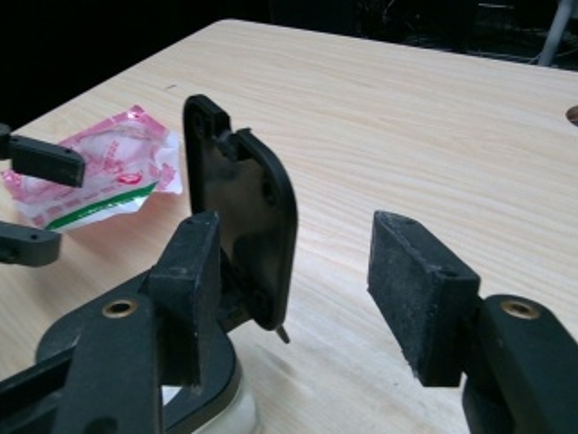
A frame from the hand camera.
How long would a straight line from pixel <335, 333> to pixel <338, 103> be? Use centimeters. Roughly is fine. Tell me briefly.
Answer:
As the crow flies, pixel <335, 333> to pixel <338, 103> is 27 cm.
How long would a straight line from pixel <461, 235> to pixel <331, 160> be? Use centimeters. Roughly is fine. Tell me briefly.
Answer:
As the crow flies, pixel <461, 235> to pixel <331, 160> is 13 cm.
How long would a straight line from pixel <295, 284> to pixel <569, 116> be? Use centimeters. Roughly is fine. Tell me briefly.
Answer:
As the crow flies, pixel <295, 284> to pixel <569, 116> is 32 cm.
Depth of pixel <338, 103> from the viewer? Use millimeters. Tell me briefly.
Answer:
In camera coordinates, pixel <338, 103> has a depth of 429 mm.
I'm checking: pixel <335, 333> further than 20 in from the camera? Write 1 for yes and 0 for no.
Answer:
0
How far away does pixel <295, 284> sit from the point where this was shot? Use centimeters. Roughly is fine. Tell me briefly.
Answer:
Seen from the camera, pixel <295, 284> lies at a depth of 27 cm.
